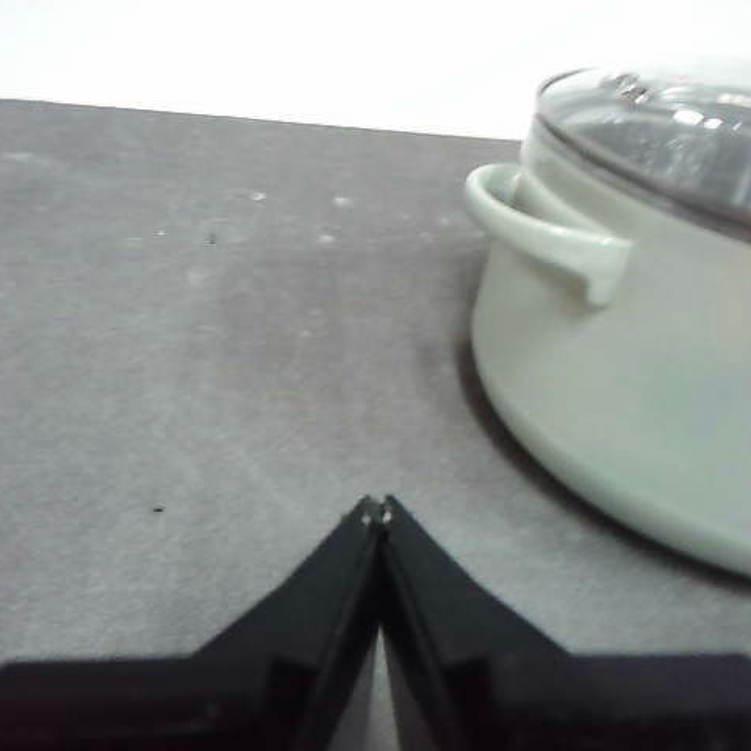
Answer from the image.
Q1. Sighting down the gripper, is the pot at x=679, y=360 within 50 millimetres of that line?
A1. No

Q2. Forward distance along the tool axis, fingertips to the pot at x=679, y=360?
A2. Around 0.104 metres

